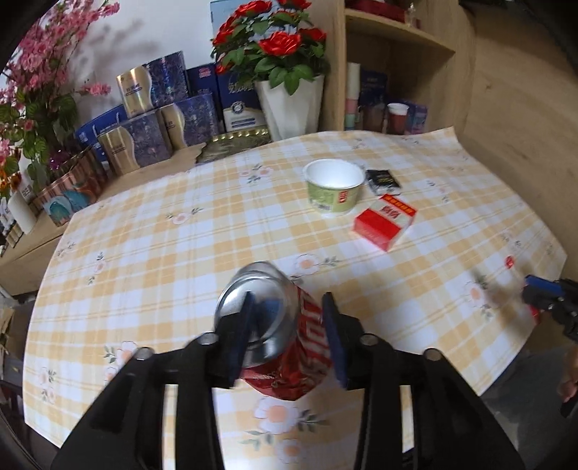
**Give me the range from the camera to the spot at (154, 287).**
24.2 cm.

**Give me the range from the camera to the spot at (313, 205).**
32.0 cm.

**Give me the range from the camera to the spot at (331, 221).**
30.7 cm.

**Give me the range from the camera to the spot at (330, 116).**
51.3 cm.

**Give me the range from the camera to the spot at (150, 193).**
39.9 cm.

**Give me the range from the camera to the spot at (220, 285).**
24.2 cm.

**How far is the spot at (355, 220) from where the picture was taken?**
27.8 cm.

